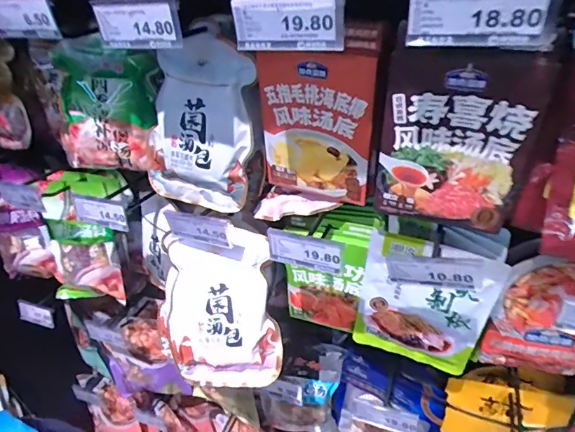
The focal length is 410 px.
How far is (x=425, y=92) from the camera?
0.388 meters

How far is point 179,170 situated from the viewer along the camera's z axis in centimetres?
56.5

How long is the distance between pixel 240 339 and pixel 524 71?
0.456 meters

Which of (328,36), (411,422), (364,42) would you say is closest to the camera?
(328,36)

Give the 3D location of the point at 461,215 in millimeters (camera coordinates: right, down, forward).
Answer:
(194, 0, 454)

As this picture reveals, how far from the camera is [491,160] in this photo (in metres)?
0.403

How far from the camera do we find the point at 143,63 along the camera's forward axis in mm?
547

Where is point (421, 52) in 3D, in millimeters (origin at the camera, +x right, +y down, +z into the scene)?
(123, -150, 374)

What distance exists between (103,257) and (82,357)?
44.3cm

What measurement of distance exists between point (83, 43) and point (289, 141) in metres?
0.327

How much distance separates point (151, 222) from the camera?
0.746 meters

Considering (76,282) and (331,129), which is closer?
(331,129)

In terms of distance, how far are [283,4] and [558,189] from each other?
1.083 ft

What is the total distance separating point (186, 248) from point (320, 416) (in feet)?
1.549

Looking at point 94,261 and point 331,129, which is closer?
point 331,129

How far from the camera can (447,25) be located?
0.310 meters

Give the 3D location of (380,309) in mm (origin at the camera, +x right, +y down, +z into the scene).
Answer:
(141, 142, 617)

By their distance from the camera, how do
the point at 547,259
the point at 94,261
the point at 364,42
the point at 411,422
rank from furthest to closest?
the point at 94,261 → the point at 411,422 → the point at 547,259 → the point at 364,42

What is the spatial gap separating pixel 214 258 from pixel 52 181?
0.390 m

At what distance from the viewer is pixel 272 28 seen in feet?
1.176

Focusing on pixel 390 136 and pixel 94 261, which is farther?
pixel 94 261

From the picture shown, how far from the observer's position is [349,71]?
432 mm

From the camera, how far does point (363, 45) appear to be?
1.373 feet
